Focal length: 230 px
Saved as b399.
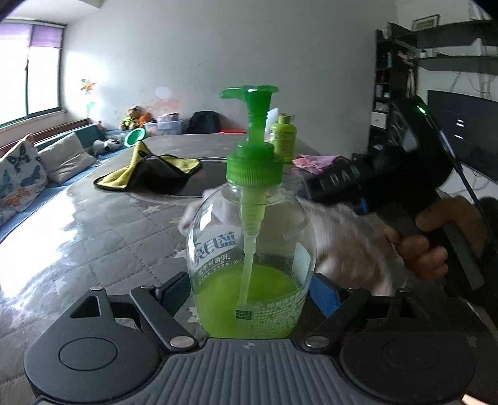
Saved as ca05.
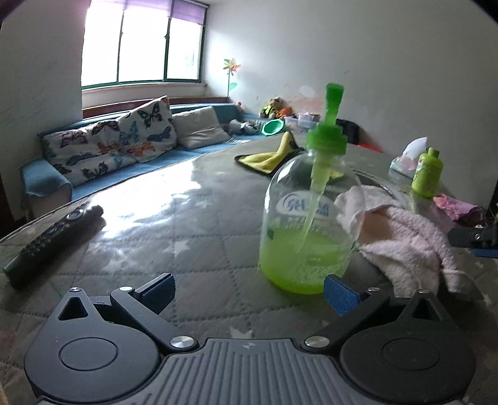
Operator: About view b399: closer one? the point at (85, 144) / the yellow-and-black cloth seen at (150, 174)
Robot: The yellow-and-black cloth seen at (150, 174), it seems.
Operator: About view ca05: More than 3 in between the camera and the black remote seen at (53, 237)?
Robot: yes
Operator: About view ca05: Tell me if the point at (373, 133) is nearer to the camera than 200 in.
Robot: yes
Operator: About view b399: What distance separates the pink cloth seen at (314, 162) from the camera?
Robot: Depth: 20.8 in.
